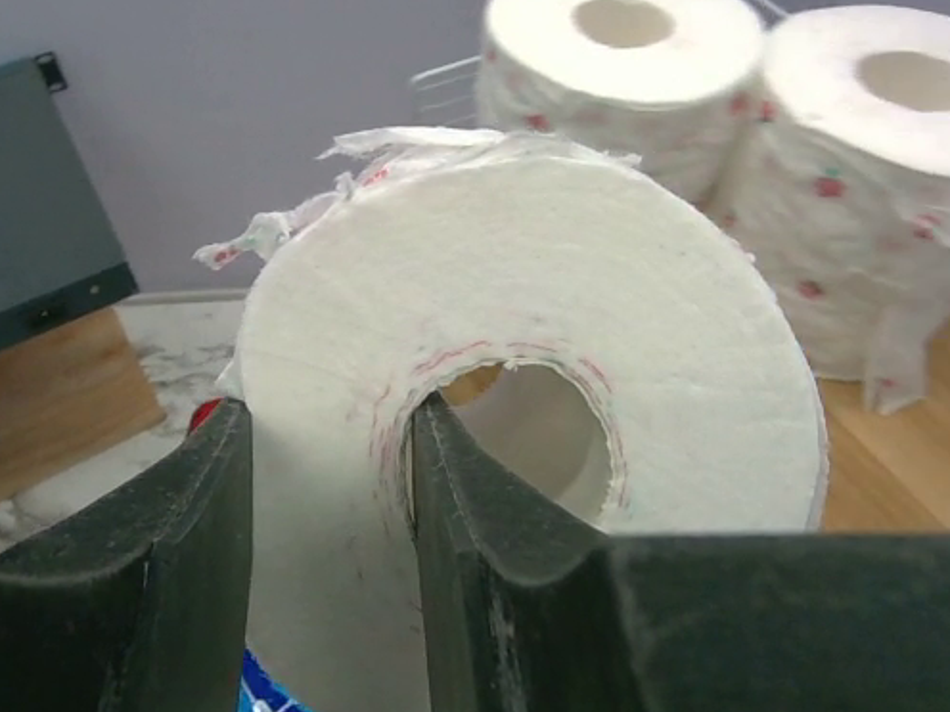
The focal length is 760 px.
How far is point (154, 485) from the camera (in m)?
0.095
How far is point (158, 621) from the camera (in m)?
0.060
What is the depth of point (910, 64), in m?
0.282
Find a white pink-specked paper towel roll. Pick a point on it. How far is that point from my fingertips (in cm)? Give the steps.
Where the fingertips would meet: at (340, 408), depth ≈ 14.9 cm
White pink-specked paper towel roll: at (849, 194), depth ≈ 25.8 cm
Forward = object depth − fingertip depth = 25.8 − 14.9 = 10.9 cm
Right of the fingertips ≈ 17.2 cm
Down from the fingertips ≈ -5.9 cm
Straight-line distance = √(forward² + right² + down²) = √(10.9² + 17.2² + (-5.9)²) = 21.2 cm
